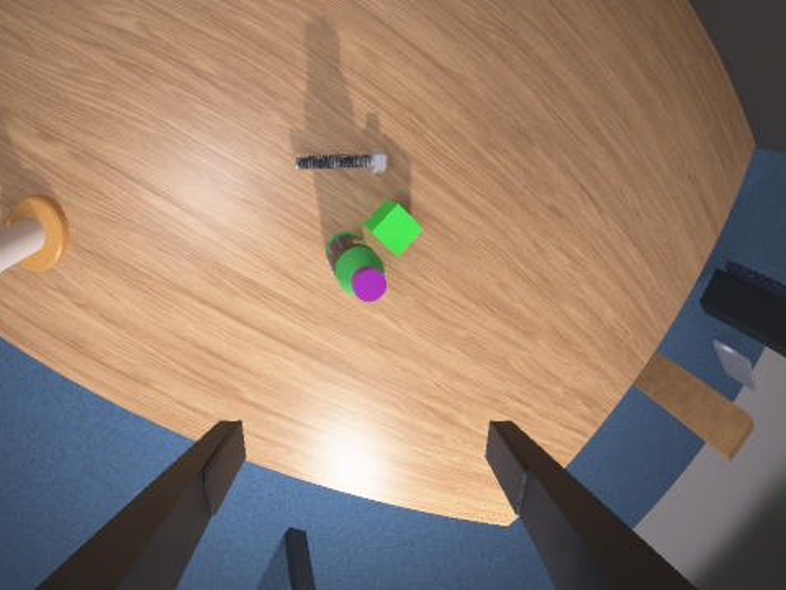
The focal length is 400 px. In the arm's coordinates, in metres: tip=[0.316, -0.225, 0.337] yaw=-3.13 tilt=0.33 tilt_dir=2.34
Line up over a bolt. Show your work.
Bolt: at (346, 161)
Going straight down, the gripper lands at: (298, 236)
Error right in the picture ≈ 0.052 m
Error up in the picture ≈ 0.083 m
Picture right, in the arm's axes = (cos(yaw), sin(yaw)) = (cos(-3.13), sin(-3.13)) = (-1.000, -0.012)
Picture up, in the arm's axes = (-sin(yaw), cos(yaw)) = (0.012, -1.000)
Move = error right × picture right + error up × picture up = 0.052 × (-1.000, -0.012) + 0.083 × (0.012, -1.000) = (-0.051, -0.084) m
Target = tip + move = (0.316, -0.225) + (-0.051, -0.084) = (0.265, -0.309) m
Length of the move = √((-0.051)² + (-0.084)²) = 0.098 m
Lined up before moving (within 0.02 m)? 0.098 ≥ 0.02, so no
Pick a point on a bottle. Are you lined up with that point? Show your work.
Bottle: at (356, 266)
Going straight down, the gripper lands at: (298, 236)
Error right in the picture ≈ 0.045 m
Error up in the picture ≈ -0.009 m
Picture right, in the arm's axes = (cos(yaw), sin(yaw)) = (cos(-3.13), sin(-3.13)) = (-1.000, -0.012)
Picture up, in the arm's axes = (-sin(yaw), cos(yaw)) = (0.012, -1.000)
Move = error right × picture right + error up × picture up = 0.045 × (-1.000, -0.012) + (-0.009) × (0.012, -1.000) = (-0.045, 0.008) m
Target = tip + move = (0.316, -0.225) + (-0.045, 0.008) = (0.271, -0.217) m
Length of the move = √((-0.045)² + 0.008²) = 0.046 m
Lined up (within 0.02 m)? 0.046 ≥ 0.02, so no
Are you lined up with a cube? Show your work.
Cube: at (393, 226)
Going straight down, the gripper lands at: (298, 236)
Error right in the picture ≈ 0.099 m
Error up in the picture ≈ 0.014 m
Picture right, in the arm's axes = (cos(yaw), sin(yaw)) = (cos(-3.13), sin(-3.13)) = (-1.000, -0.012)
Picture up, in the arm's axes = (-sin(yaw), cos(yaw)) = (0.012, -1.000)
Move = error right × picture right + error up × picture up = 0.099 × (-1.000, -0.012) + 0.014 × (0.012, -1.000) = (-0.099, -0.015) m
Target = tip + move = (0.316, -0.225) + (-0.099, -0.015) = (0.217, -0.240) m
Length of the move = √((-0.099)² + (-0.015)²) = 0.100 m
Lined up (within 0.02 m)? 0.100 ≥ 0.02, so no
